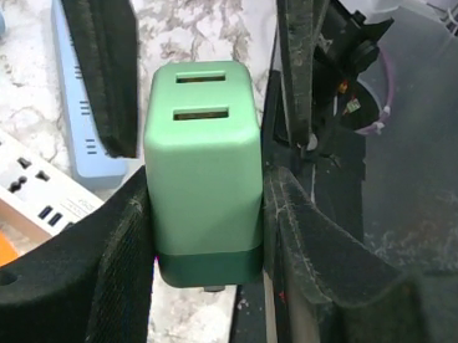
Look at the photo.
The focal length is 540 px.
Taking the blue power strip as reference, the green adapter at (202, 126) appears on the right side in the photo.
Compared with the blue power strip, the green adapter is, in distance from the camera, closer.
